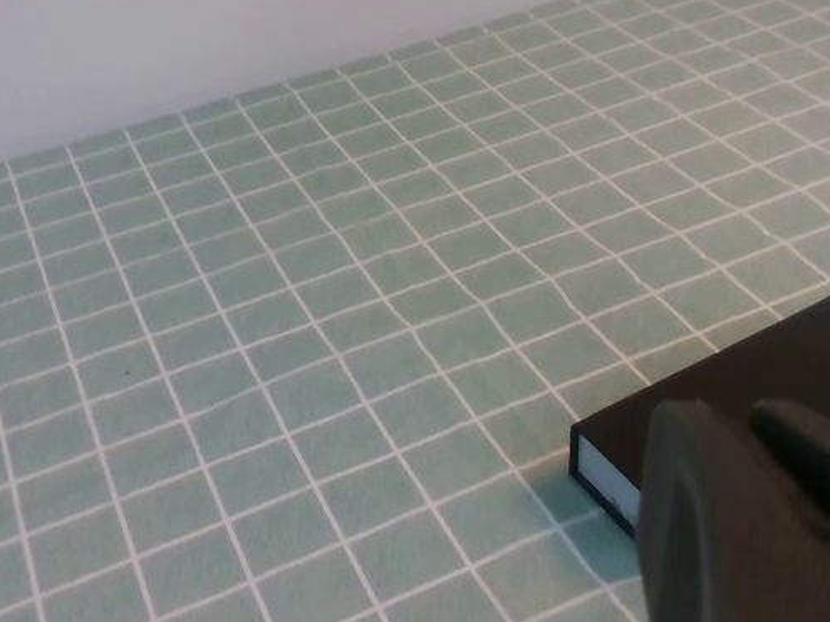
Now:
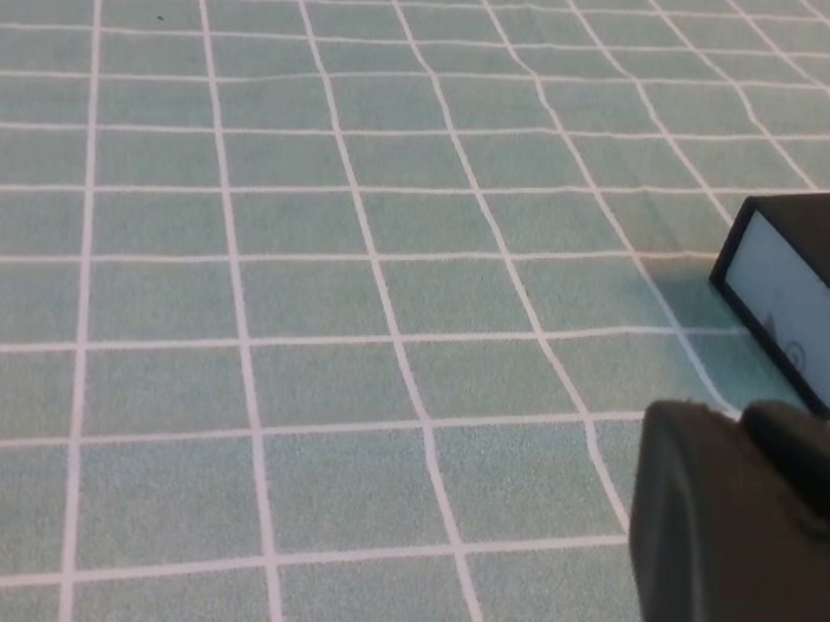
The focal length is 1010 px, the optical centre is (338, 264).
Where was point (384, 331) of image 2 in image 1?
[369, 604]
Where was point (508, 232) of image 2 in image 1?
[427, 482]
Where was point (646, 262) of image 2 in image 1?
[524, 473]
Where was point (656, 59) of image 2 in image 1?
[491, 271]
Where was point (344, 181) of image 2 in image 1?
[305, 480]
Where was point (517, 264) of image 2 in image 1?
[440, 509]
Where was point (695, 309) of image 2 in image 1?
[564, 503]
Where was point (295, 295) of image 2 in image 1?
[302, 598]
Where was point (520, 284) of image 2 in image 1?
[447, 526]
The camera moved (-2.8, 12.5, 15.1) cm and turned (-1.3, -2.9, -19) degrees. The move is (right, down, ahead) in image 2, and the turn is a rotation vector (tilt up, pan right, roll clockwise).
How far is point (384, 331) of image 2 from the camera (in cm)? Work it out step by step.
In image 1: (369, 604)
Lens distortion: small
Without the rotation = (369, 604) rotated by (1.3, 2.9, 19) degrees = (311, 579)
Disparity in y = 579 - 331 = 248 px
Pixels from centre = 579 - 264 = 315 px
Depth = (focal length * move down - pixels from centre * move ahead) / disparity = (1010 * 12.5 - 315 * 15.1) / 248 = (12625 - 4756.5) / 248 = 7868.5 / 248 = 31.7 cm
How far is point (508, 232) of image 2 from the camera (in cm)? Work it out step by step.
In image 1: (427, 482)
Lens distortion: small
Without the rotation = (427, 482) rotated by (1.3, 2.9, 19) degrees = (405, 485)
Disparity in y = 485 - 232 = 253 px
Pixels from centre = 485 - 264 = 221 px
Depth = (focal length * move down - pixels from centre * move ahead) / disparity = (1010 * 12.5 - 221 * 15.1) / 253 = (12625 - 3337.1) / 253 = 9287.9 / 253 = 36.7 cm
